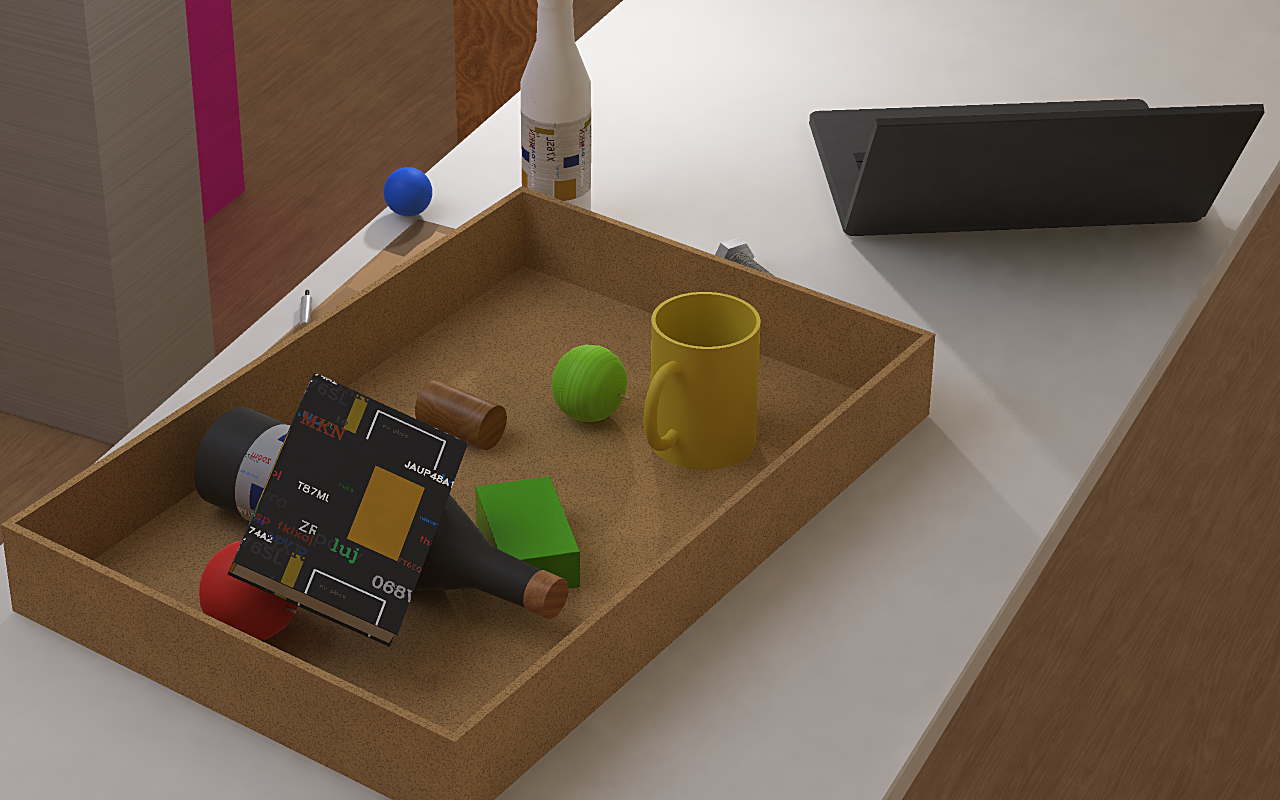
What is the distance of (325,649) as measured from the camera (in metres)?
1.993

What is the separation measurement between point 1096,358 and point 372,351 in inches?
23.06

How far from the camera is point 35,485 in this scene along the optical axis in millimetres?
3558

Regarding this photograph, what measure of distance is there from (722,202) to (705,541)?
0.605 meters

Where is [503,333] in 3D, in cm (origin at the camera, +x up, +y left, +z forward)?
(5.4, 11.2, 234.3)

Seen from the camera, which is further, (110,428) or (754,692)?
(110,428)

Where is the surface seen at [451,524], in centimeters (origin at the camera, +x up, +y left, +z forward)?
(-8.7, 13.2, 200.7)

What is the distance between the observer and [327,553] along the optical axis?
1937 millimetres

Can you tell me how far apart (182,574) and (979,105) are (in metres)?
0.975

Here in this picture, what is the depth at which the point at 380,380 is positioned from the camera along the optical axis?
2.282 m

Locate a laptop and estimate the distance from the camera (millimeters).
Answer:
[1027, 164], 2388 millimeters

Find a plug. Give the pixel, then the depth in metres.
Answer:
[305,309], 2.359 metres

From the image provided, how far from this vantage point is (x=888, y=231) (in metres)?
2.490

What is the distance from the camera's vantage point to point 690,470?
2181 mm

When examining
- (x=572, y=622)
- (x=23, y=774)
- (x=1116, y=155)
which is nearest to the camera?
(x=23, y=774)

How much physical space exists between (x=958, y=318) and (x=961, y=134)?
0.157 meters

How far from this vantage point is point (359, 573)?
1938mm

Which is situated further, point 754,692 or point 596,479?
point 596,479

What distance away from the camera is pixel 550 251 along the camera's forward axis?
2.408 m
